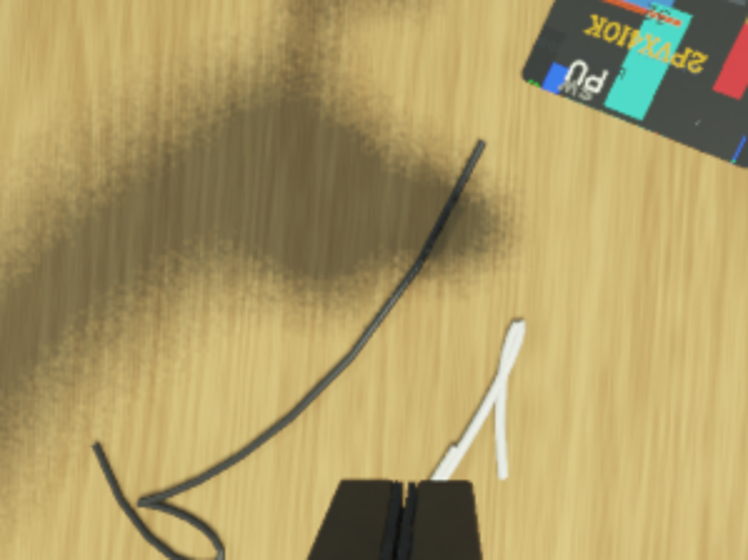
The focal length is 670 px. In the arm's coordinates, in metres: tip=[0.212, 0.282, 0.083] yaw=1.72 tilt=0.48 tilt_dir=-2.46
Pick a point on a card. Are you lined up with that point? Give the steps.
Card: at (674, 51)
Where the gripper would land: (529, 412)
Error right in the image ≈ 0.049 m
Error up in the image ≈ 0.123 m
Image right, in the arm's axes = (cos(yaw), sin(yaw)) = (cos(1.72), sin(1.72)) = (-0.149, 0.989)
Image up, in the arm's axes = (-sin(yaw), cos(yaw)) = (-0.989, -0.149)
Move = error right × image right + error up × image up = 0.049 × (-0.149, 0.989) + 0.123 × (-0.989, -0.149) = (-0.129, 0.030) m
Goal = tip + move = (0.212, 0.282) + (-0.129, 0.030) = (0.083, 0.312) m
Length of the move = √((-0.129)² + 0.030²) = 0.132 m
Lined up (within 0.02 m)? 0.132 ≥ 0.02, so no
